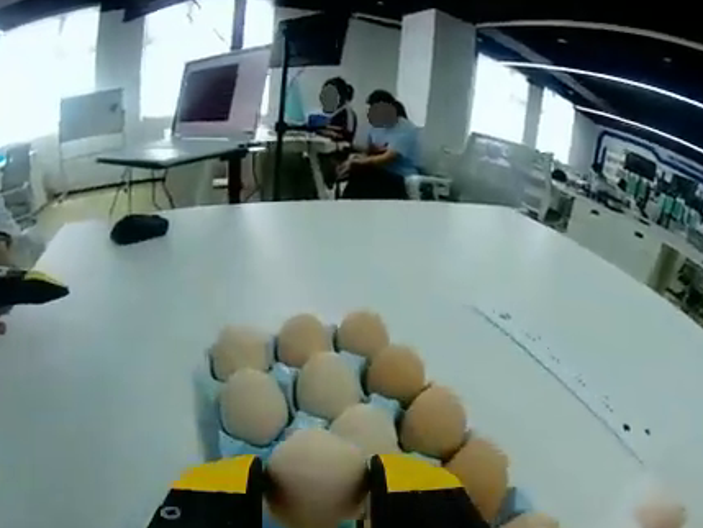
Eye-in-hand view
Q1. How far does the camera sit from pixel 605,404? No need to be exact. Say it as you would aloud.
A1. Twenty-six centimetres

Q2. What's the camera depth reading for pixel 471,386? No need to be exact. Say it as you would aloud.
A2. Twenty-seven centimetres

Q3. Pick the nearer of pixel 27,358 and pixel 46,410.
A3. Pixel 46,410

